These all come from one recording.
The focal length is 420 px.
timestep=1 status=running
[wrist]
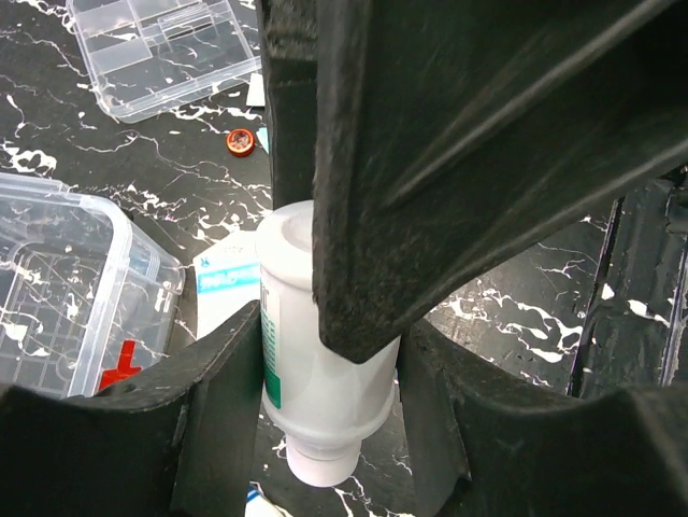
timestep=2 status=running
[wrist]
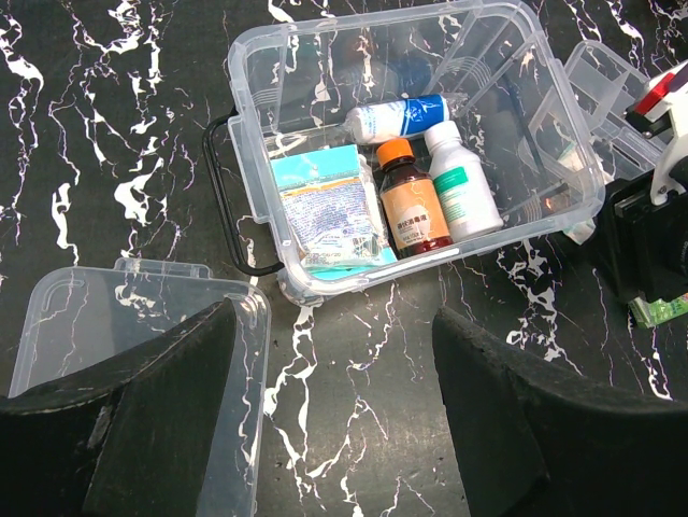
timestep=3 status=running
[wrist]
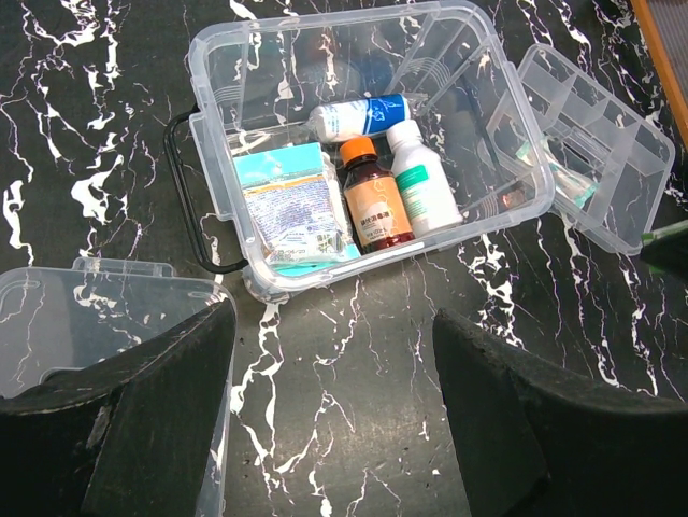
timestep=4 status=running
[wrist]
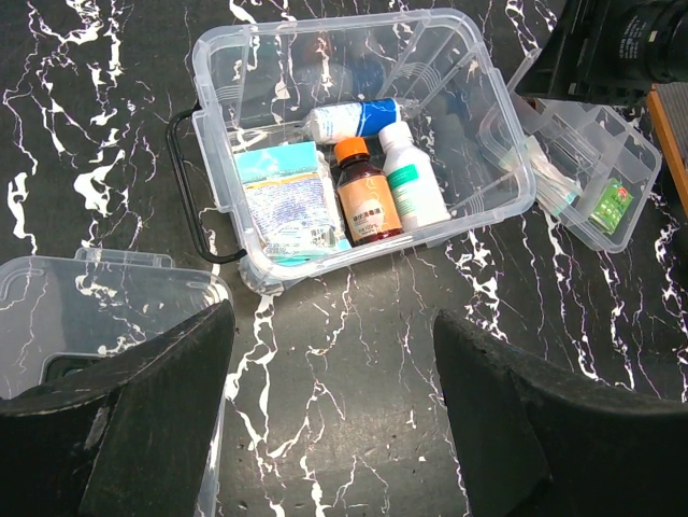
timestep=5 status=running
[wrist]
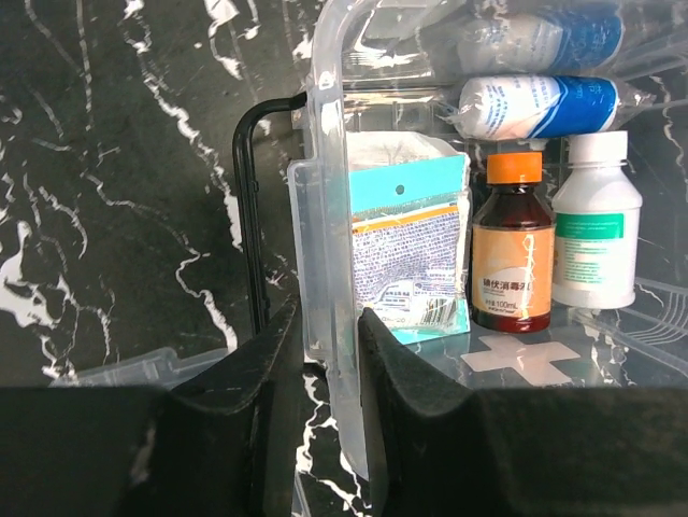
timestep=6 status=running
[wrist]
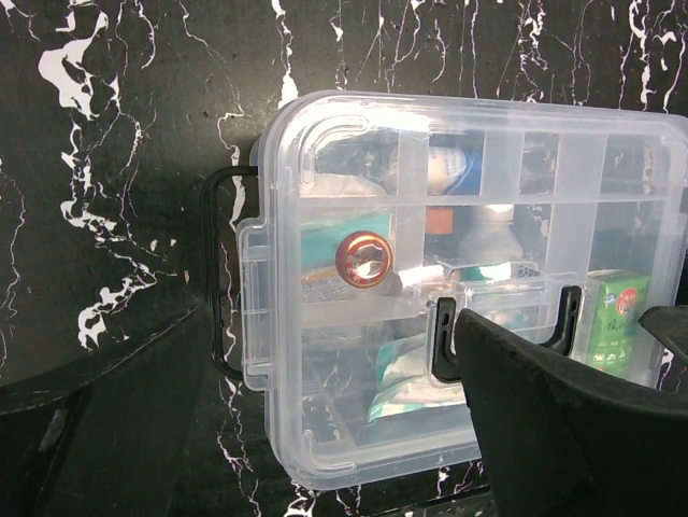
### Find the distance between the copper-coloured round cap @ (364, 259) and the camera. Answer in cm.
17.7

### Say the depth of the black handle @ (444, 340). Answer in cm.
18.5

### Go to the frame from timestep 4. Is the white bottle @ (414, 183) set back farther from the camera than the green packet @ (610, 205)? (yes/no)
no

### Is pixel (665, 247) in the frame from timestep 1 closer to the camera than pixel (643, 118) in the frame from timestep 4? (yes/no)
yes

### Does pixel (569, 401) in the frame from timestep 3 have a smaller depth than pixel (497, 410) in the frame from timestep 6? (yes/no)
yes

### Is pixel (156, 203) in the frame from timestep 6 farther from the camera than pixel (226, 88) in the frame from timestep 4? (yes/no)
no

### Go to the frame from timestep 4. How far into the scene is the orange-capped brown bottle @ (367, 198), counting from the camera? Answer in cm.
35.3

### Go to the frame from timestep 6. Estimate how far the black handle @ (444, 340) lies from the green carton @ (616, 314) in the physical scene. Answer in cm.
10.4

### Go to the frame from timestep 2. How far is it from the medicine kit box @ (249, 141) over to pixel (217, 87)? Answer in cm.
16.3

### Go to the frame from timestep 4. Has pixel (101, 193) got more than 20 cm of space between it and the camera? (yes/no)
yes

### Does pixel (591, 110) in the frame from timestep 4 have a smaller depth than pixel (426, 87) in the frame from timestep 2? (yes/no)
no

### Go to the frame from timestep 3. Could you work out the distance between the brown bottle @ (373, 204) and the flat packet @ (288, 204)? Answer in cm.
6.9

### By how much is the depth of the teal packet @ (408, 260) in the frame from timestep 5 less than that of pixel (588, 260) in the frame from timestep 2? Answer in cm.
18.4

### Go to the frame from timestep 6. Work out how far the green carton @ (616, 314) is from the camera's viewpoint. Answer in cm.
21.7

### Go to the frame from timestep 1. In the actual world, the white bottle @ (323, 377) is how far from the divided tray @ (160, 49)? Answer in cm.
43.3

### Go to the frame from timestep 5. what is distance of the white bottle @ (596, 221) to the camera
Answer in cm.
22.2

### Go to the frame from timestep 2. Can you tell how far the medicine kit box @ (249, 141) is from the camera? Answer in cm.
23.8

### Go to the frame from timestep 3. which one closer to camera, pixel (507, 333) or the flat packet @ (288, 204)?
flat packet @ (288, 204)

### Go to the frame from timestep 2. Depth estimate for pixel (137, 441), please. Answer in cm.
7.9

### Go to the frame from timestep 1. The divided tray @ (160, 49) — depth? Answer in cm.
42.4

